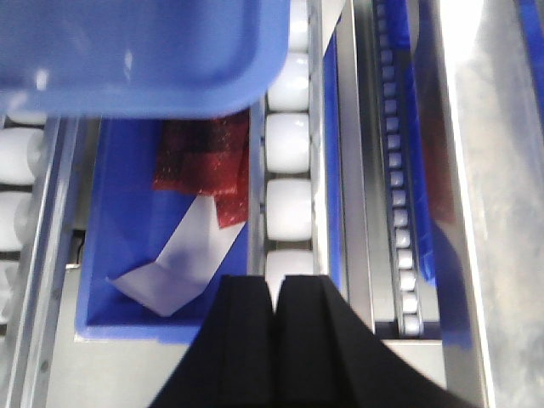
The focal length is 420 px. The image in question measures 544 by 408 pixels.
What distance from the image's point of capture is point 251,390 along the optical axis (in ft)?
0.23

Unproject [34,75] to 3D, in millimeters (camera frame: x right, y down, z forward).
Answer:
(-91, -44, 162)

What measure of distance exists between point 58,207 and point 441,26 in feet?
0.76

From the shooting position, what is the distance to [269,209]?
0.21 m

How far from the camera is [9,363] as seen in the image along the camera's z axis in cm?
22.1

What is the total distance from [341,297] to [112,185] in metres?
0.54

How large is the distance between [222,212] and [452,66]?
606mm

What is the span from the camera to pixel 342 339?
8.1 cm

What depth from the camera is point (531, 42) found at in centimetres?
19.6

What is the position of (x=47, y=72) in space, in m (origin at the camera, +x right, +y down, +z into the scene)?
(-0.085, -0.045, 0.161)

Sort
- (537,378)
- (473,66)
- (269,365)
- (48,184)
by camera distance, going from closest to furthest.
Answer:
1. (269,365)
2. (537,378)
3. (473,66)
4. (48,184)

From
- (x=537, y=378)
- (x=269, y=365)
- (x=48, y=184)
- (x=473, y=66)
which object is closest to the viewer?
(x=269, y=365)

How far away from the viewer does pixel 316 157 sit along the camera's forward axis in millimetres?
218

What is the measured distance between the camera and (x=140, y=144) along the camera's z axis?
716mm

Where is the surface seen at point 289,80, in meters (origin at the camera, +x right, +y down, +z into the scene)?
(0.009, -0.059, 0.225)

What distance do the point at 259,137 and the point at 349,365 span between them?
0.16m

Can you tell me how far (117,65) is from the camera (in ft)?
0.52

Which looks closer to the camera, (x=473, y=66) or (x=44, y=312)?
(x=473, y=66)

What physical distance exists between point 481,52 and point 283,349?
168mm

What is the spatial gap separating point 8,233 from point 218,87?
5.81 inches

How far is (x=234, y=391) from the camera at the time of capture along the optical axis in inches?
2.69

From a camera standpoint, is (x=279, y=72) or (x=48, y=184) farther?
(x=48, y=184)
